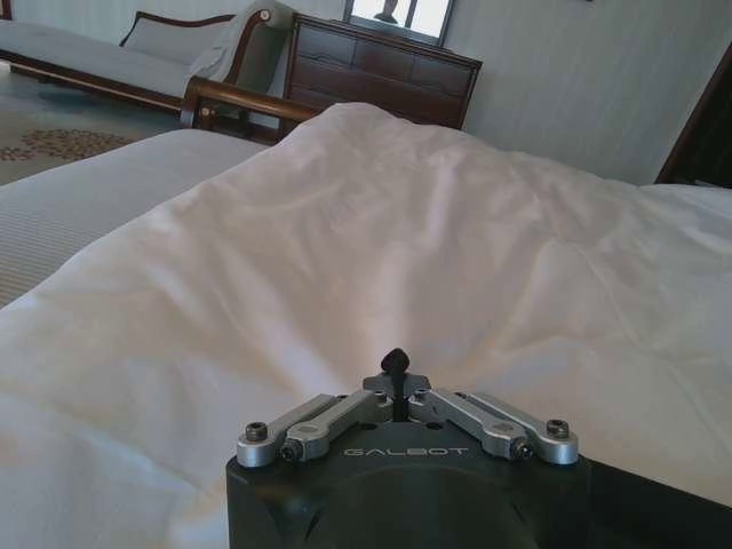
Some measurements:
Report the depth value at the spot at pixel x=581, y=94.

About 3.14 metres

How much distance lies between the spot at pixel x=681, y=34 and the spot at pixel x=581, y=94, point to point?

About 0.67 metres

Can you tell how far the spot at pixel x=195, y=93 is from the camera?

About 1.46 metres

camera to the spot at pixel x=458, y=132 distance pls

About 1.34 metres

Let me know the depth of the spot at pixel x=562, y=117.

About 3.22 metres

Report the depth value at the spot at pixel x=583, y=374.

About 0.34 metres

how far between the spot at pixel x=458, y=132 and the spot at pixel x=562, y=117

About 2.31 metres

